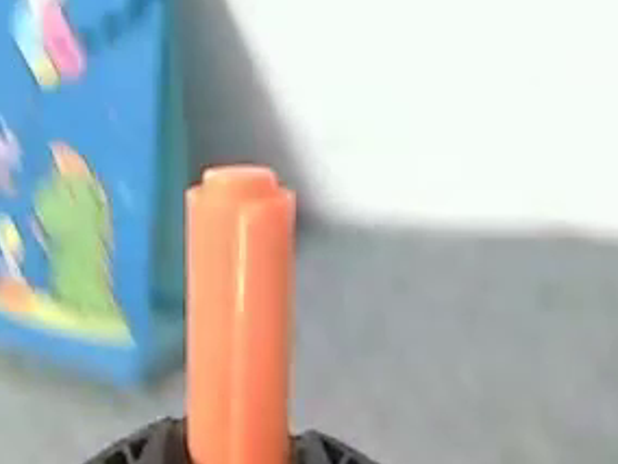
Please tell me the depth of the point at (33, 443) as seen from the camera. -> 0.595 m
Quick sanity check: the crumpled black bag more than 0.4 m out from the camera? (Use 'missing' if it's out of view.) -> missing
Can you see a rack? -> No
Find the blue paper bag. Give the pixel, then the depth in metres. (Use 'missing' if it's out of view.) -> (81, 131), 0.594 m
